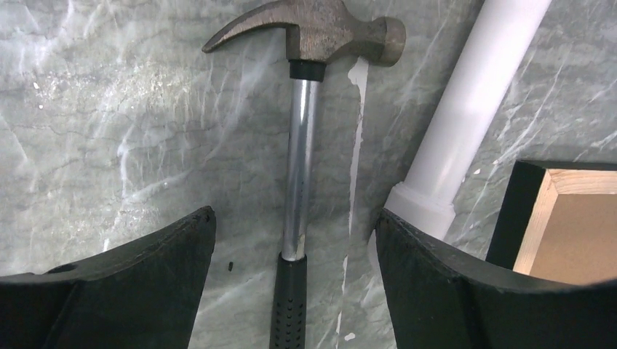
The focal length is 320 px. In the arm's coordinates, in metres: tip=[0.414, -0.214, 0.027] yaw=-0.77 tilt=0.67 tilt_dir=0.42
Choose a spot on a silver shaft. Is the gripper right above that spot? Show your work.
Silver shaft: pixel (305, 91)
Spot straight below the gripper: (294, 213)
Error right in the picture ≈ 0.004 m
Error up in the picture ≈ 0.057 m
Picture right, in the arm's axes = (cos(yaw), sin(yaw)) = (cos(-0.77), sin(-0.77)) = (0.718, -0.696)
Picture up, in the arm's axes = (-sin(yaw), cos(yaw)) = (0.696, 0.718)
Move = error right × picture right + error up × picture up = 0.004 × (0.718, -0.696) + 0.057 × (0.696, 0.718) = (0.043, 0.038) m
Target = tip + move = (0.414, -0.214) + (0.043, 0.038) = (0.457, -0.176) m
Distance to move = √(0.043² + 0.038²) = 0.057 m
Lined up (within 0.02 m)? 0.057 ≥ 0.02, so no
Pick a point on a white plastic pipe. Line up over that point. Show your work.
White plastic pipe: pixel (420, 198)
Spot straight below the gripper: (294, 213)
Error right in the picture ≈ 0.060 m
Error up in the picture ≈ 0.007 m
Picture right, in the arm's axes = (cos(yaw), sin(yaw)) = (cos(-0.77), sin(-0.77)) = (0.718, -0.696)
Picture up, in the arm's axes = (-sin(yaw), cos(yaw)) = (0.696, 0.718)
Move = error right × picture right + error up × picture up = 0.060 × (0.718, -0.696) + 0.007 × (0.696, 0.718) = (0.048, -0.037) m
Target = tip + move = (0.414, -0.214) + (0.048, -0.037) = (0.462, -0.251) m
Distance to move = √(0.048² + (-0.037)²) = 0.061 m
Already lined up (within 0.02 m)? 0.061 ≥ 0.02, so no
